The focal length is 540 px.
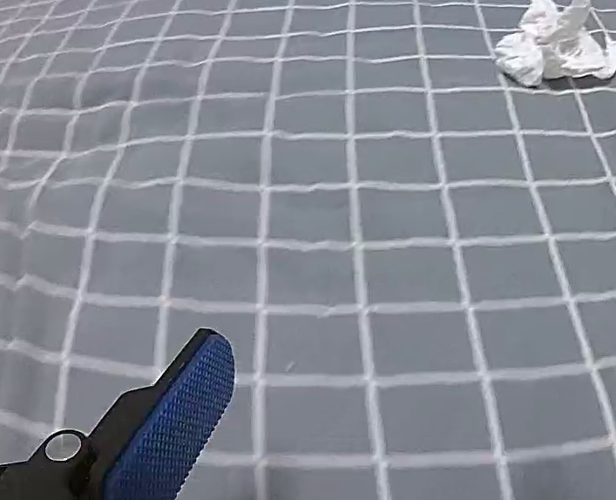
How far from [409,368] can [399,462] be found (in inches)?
1.68

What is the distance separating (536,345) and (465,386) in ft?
0.125

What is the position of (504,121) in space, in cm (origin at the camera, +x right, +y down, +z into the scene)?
(11.6, -7.7, 29.9)

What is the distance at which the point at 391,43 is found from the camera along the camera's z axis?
0.353 metres

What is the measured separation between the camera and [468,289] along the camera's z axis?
9.61 inches

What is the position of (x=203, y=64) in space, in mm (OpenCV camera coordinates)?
(-78, -126, 357)

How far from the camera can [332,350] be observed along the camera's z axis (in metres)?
0.238

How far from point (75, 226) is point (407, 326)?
18.9cm

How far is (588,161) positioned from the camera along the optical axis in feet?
0.906

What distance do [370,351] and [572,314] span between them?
0.313 feet

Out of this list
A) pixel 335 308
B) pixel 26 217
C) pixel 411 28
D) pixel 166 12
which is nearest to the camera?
pixel 335 308

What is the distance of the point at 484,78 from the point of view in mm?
322

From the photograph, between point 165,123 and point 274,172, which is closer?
point 274,172

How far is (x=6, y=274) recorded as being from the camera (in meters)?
0.271

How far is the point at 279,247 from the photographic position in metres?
0.272

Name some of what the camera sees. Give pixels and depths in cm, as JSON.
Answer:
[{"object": "grey checked bed", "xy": [188, 140], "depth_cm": 31.6}, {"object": "crumpled white tissue", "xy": [559, 44], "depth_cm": 31.4}]

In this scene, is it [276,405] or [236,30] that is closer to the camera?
[276,405]

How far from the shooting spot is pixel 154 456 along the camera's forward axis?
3.45 inches
